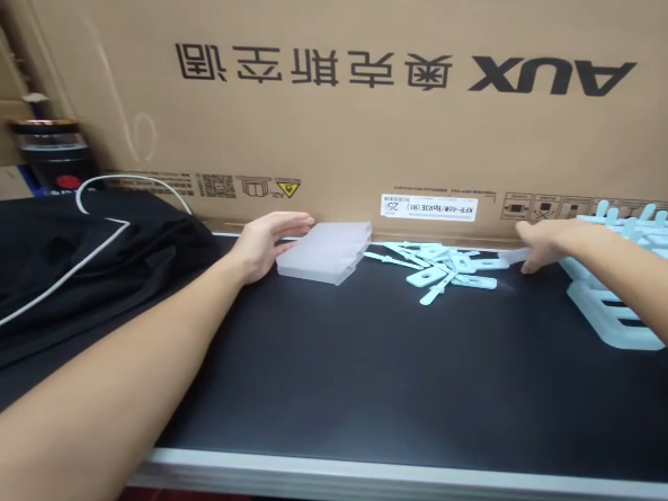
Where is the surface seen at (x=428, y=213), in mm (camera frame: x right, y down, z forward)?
(144, -74, 520)

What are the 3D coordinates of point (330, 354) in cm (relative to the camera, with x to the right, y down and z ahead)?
(0.0, 12.3, 33.9)

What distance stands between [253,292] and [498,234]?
0.361 m

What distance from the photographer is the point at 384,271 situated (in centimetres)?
47.7

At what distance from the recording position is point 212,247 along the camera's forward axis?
1.791ft

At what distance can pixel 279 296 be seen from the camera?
1.418 feet

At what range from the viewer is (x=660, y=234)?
37.8 cm

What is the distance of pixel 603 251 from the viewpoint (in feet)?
0.888

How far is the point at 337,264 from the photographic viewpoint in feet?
1.434

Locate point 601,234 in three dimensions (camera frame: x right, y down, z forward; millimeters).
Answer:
(248, -19, 290)

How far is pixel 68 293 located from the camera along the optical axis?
1.381ft

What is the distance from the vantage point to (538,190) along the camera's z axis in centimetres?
46.6

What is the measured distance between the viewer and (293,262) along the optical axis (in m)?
0.459

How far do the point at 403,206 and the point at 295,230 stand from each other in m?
0.167
